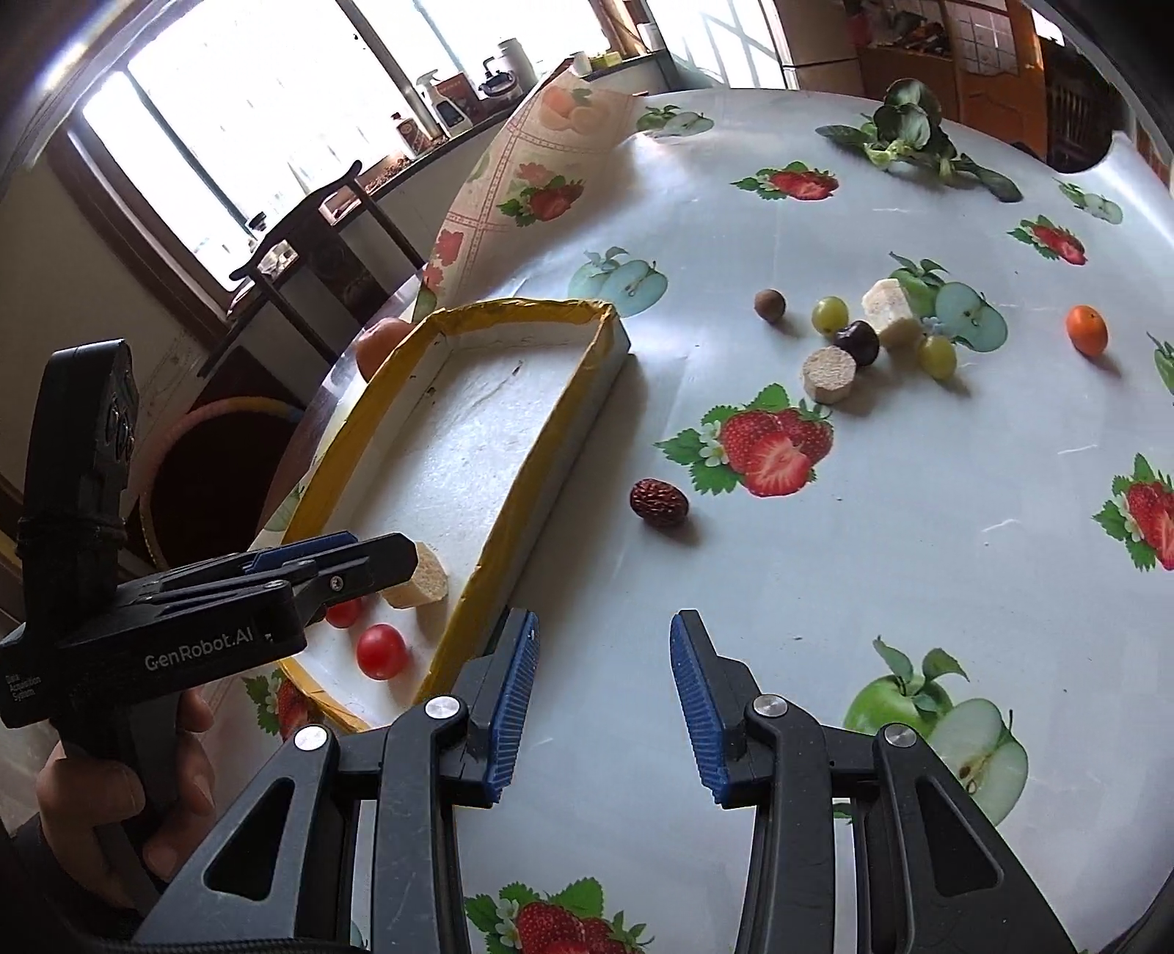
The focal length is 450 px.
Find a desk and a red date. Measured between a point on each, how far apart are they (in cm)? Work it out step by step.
Desk: at (844, 573), depth ≈ 17.5 cm
Red date: at (659, 503), depth ≈ 21.2 cm
Difference across the image ≈ 8.4 cm
Depth difference = 21.2 − 17.5 = 3.7 cm
Total distance = √(difference across the image² + depth difference²) = √(8.4² + 3.7²) = 9.2 cm
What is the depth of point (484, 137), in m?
0.98
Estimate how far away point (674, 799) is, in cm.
15.2
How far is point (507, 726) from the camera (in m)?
0.08
